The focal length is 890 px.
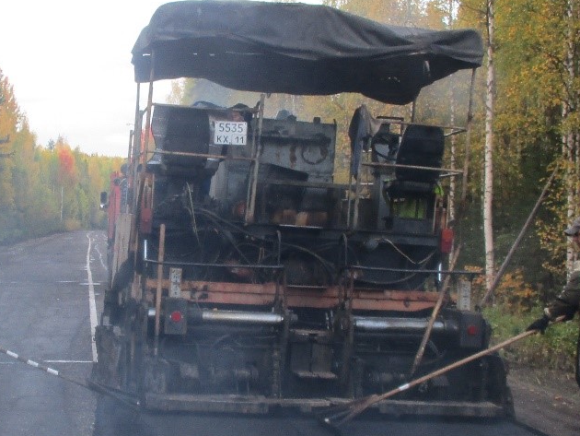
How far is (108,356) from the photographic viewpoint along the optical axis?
342 inches

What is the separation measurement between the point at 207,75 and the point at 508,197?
1442 cm

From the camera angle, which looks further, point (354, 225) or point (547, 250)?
point (547, 250)

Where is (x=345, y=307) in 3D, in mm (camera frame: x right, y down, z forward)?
(460, 767, 7757)

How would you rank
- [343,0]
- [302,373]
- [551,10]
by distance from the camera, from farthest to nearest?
[343,0]
[551,10]
[302,373]

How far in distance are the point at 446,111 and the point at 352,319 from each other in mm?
15549

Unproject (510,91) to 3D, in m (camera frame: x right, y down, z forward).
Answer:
(4.58, -2.66, 19.81)

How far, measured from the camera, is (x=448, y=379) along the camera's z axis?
808 cm

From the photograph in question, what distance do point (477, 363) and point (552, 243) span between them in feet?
35.7

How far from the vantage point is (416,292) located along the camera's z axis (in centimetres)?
825

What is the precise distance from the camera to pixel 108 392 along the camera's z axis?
26.1ft

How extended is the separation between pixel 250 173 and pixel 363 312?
1.58m

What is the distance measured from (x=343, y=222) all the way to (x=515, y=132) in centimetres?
1362

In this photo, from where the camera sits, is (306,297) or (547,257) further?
(547,257)

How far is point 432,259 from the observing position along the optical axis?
27.9ft

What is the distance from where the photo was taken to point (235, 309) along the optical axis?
7.75 meters

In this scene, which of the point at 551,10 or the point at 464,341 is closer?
the point at 464,341

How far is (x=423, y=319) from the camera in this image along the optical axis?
320 inches

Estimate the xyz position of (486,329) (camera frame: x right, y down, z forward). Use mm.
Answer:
(1689, 979, 8100)

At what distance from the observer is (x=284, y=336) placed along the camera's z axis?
758 centimetres

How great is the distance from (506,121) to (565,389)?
10.9m

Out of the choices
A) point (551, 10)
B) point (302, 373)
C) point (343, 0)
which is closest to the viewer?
point (302, 373)

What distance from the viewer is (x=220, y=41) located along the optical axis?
7706mm
